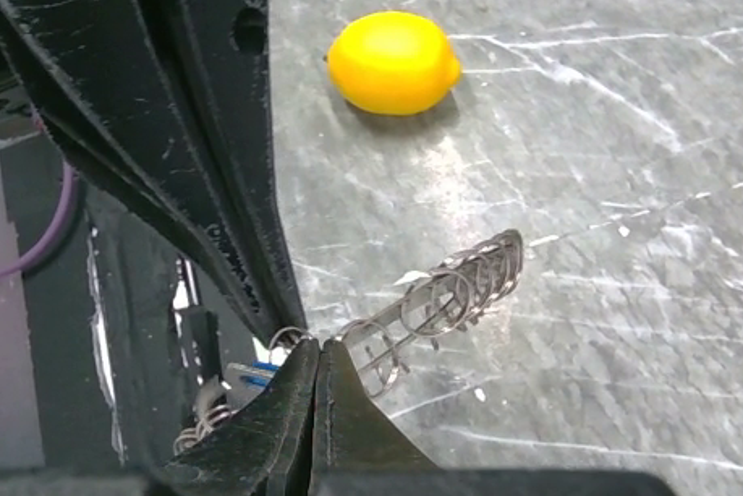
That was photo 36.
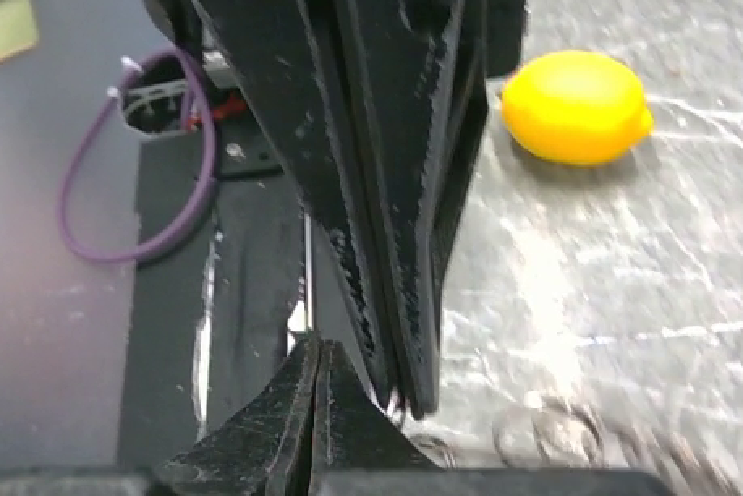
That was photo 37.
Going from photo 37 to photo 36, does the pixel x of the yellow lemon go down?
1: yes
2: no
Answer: 1
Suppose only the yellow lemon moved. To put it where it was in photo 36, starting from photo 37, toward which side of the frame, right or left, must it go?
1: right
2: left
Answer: 2
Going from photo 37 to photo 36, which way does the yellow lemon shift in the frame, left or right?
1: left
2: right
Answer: 1
